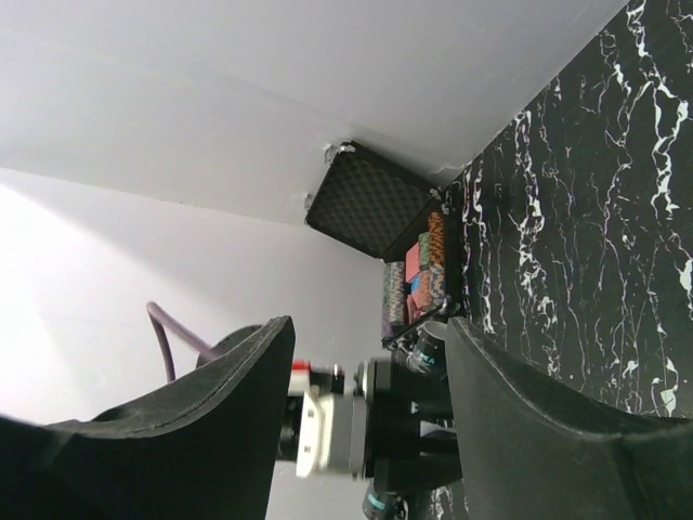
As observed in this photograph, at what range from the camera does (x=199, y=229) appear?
1078 millimetres

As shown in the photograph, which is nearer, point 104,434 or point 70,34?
point 104,434

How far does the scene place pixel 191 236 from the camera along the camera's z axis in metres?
1.067

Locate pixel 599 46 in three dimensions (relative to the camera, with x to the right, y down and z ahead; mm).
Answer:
(316, -267, 564)

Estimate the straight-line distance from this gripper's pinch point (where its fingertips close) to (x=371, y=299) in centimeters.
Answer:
99.5

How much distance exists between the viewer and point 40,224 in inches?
38.84

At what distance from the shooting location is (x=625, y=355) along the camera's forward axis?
44.1 centimetres

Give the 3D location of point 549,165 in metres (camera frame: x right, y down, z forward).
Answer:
(0.275, -0.128, 0.619)

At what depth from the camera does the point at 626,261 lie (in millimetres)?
462

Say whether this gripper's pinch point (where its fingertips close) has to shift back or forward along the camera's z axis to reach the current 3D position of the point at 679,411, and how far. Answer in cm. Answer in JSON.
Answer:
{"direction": "forward", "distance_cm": 22.9}

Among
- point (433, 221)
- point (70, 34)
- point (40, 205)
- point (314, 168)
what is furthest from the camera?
point (40, 205)

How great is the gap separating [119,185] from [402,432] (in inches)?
37.41

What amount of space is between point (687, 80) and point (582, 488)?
524 mm

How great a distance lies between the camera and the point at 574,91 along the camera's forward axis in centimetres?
59.4

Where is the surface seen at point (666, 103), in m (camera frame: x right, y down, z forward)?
(0.322, -0.158, 0.450)

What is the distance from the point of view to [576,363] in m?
0.503

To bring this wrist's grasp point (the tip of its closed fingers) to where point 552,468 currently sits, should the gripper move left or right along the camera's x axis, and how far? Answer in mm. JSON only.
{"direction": "right", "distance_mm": 19}

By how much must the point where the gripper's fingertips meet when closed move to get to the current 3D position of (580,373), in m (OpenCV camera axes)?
(0.249, 0.102, 0.345)

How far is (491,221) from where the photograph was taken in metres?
0.739

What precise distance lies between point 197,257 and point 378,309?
43.3cm

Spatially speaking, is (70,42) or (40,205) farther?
(40,205)

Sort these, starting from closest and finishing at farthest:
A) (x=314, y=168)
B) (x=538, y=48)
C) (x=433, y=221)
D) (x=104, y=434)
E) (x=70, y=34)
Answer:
1. (x=104, y=434)
2. (x=538, y=48)
3. (x=70, y=34)
4. (x=433, y=221)
5. (x=314, y=168)

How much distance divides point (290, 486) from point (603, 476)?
1.016m

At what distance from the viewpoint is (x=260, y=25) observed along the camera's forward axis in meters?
0.632

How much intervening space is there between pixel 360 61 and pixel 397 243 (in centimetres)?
44.0

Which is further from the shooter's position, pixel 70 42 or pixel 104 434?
pixel 70 42

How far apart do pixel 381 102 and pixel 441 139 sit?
0.131m
